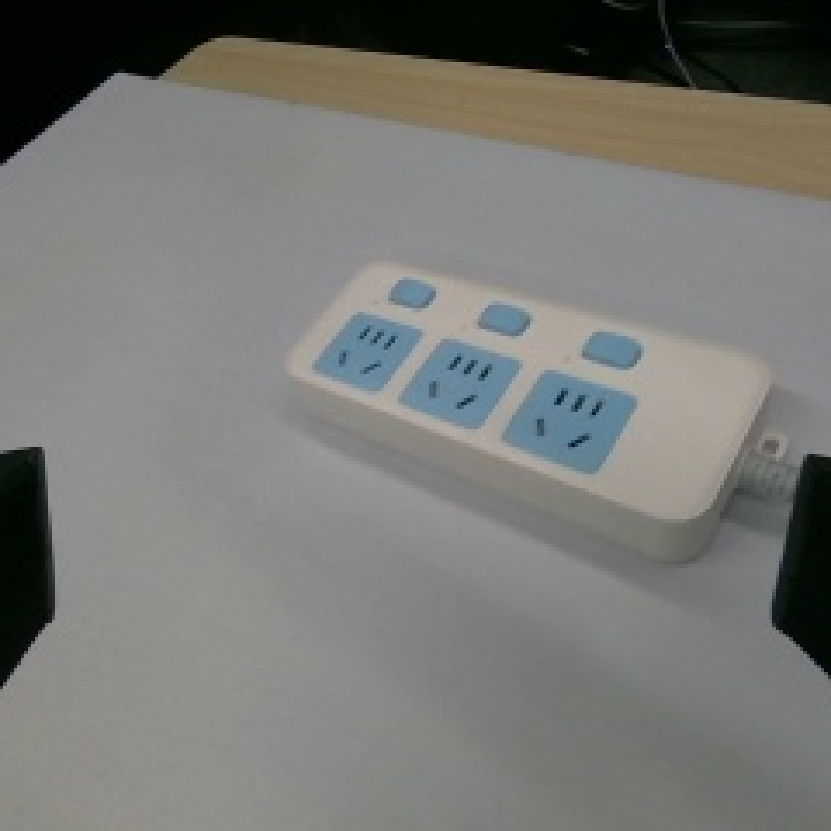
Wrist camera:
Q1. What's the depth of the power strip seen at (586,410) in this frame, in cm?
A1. ~24.8 centimetres

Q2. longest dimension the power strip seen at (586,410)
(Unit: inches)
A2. ~6.5 inches

